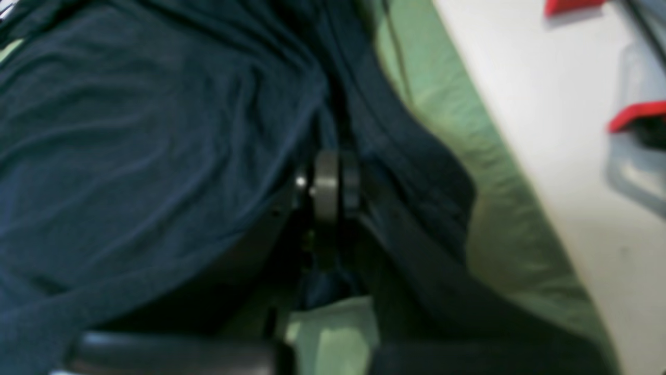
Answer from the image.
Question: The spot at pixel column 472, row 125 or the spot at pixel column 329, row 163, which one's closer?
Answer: The spot at pixel column 329, row 163 is closer to the camera.

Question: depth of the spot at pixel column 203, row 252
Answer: Roughly 16.1 centimetres from the viewpoint.

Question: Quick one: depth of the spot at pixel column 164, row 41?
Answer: That's 21.5 centimetres.

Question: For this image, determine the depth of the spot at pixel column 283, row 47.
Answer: Roughly 18.5 centimetres.

